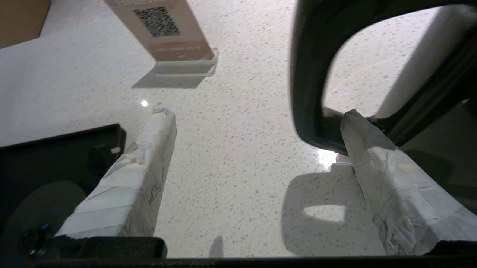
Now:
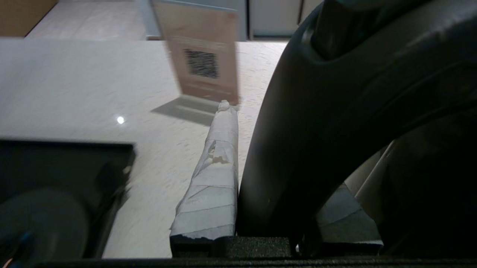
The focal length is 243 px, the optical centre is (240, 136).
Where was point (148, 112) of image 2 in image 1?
[129, 89]
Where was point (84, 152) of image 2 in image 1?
[80, 142]
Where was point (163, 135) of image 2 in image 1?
[147, 108]
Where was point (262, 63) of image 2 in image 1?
[235, 3]
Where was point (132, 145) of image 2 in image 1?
[118, 125]
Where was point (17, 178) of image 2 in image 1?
[31, 177]
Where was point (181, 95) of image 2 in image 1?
[156, 63]
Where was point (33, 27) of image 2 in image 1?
[39, 34]
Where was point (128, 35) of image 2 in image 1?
hidden
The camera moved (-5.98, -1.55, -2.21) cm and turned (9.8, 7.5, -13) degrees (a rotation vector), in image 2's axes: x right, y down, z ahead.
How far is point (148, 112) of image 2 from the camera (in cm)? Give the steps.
In image 1: (129, 89)
Lens distortion: small
Corrected for the turn = (129, 89) rotated by (-9.8, -7.5, 13) degrees = (102, 101)
Disparity in x = 102 - 148 = -46 px
Pixels from centre = 102 - 240 = -138 px
Depth = (focal length × move right - pixels from centre × move ahead) / disparity = (243 × (-5.98) - (-138) × (-2.21)) / (-46) = (-1453.14 - 304.98) / (-46) = -1758.12 / (-46) = 38.2 cm
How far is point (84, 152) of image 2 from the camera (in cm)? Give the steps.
In image 1: (80, 142)
Lens distortion: small
Corrected for the turn = (80, 142) rotated by (-9.8, -7.5, 13) degrees = (27, 142)
Disparity in x = 27 - 84 = -57 px
Pixels from centre = 27 - 240 = -213 px
Depth = (focal length × move right - pixels from centre × move ahead) / disparity = (243 × (-5.98) - (-213) × (-2.21)) / (-57) = (-1453.14 - 470.73) / (-57) = -1923.87 / (-57) = 33.8 cm
